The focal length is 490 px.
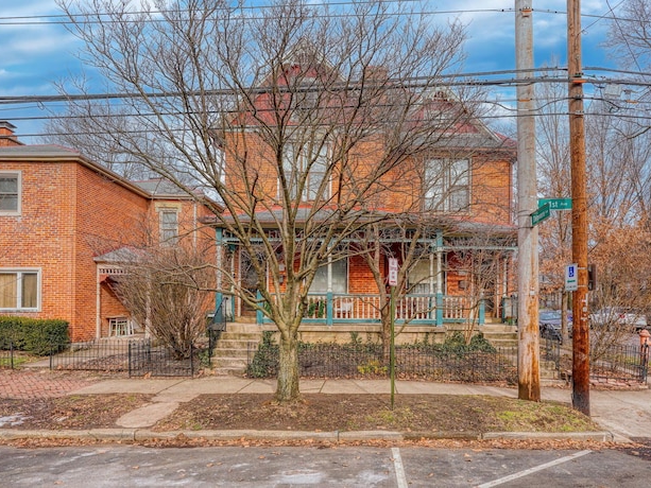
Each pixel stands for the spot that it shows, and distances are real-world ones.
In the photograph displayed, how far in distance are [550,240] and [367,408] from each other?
43.8ft

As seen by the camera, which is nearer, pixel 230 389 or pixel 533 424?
pixel 533 424

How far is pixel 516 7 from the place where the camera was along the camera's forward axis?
28.3 feet

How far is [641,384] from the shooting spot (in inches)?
445

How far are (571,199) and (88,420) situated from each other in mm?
8740

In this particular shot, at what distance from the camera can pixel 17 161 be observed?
15.7 m

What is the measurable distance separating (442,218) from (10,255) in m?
13.6

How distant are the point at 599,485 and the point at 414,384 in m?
5.12

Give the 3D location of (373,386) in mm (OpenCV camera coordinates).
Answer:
(996, 2975, 10116)

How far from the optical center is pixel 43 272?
15.5m

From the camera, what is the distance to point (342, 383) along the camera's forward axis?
1048 centimetres

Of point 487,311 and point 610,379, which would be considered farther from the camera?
point 487,311

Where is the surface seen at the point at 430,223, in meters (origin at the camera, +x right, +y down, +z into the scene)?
(2.38, -0.47, 11.00)

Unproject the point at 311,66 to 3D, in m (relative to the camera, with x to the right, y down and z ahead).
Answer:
(-0.23, -2.96, 8.08)

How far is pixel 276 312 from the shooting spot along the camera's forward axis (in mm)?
7919

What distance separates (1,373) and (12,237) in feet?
18.5

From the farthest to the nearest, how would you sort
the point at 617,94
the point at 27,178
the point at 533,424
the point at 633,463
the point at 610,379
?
the point at 27,178 > the point at 610,379 > the point at 617,94 > the point at 533,424 > the point at 633,463

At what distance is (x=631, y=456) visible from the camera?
260 inches

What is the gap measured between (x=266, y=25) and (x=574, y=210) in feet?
19.5

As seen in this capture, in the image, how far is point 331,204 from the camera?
1296 cm

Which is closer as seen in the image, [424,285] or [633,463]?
[633,463]

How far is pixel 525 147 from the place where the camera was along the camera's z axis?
8410 mm

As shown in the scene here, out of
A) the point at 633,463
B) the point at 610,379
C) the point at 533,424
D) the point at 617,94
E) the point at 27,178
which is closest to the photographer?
the point at 633,463
